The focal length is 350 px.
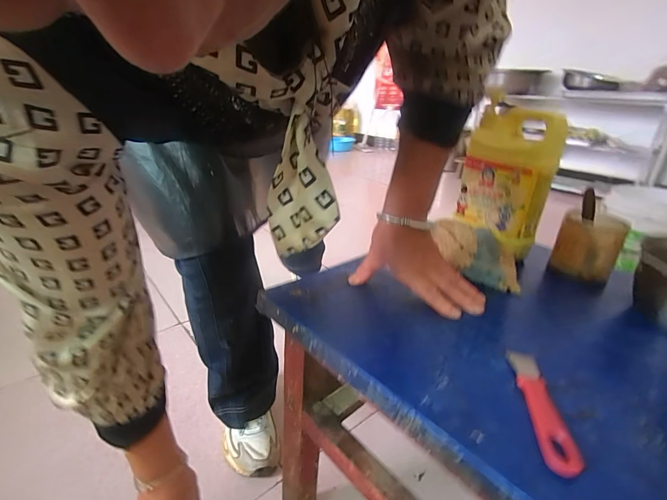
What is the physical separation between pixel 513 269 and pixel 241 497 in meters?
0.610

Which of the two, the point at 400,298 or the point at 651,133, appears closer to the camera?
the point at 400,298

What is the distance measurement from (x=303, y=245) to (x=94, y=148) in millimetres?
157

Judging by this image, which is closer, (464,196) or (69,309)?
(69,309)

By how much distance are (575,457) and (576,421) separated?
4.5cm

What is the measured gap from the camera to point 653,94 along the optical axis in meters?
2.071

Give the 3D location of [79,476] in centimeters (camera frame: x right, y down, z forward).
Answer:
(-48.4, 43.1, 67.0)

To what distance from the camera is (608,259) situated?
0.520 m

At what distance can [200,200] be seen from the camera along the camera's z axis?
0.482 metres

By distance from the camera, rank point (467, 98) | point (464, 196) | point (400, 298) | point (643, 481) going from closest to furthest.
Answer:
1. point (643, 481)
2. point (467, 98)
3. point (400, 298)
4. point (464, 196)

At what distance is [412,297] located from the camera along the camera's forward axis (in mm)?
449

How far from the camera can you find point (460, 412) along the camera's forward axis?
11.35 inches

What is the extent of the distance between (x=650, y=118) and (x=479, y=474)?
2.714 meters

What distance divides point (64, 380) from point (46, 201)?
0.190 metres

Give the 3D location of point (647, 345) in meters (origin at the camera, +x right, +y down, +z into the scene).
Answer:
(0.373, 0.114, 0.420)

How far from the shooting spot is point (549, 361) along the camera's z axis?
35.9 centimetres

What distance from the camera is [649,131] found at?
82.83 inches

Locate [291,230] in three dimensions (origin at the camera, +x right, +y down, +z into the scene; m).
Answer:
(-0.035, -0.016, 0.300)

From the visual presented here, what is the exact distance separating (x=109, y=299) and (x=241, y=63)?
8.96 inches

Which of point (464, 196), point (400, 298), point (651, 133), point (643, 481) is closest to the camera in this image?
point (643, 481)

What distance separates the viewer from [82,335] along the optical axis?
1.004 ft

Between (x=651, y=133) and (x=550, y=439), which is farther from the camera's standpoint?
(x=651, y=133)

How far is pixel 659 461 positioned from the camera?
26.4 centimetres
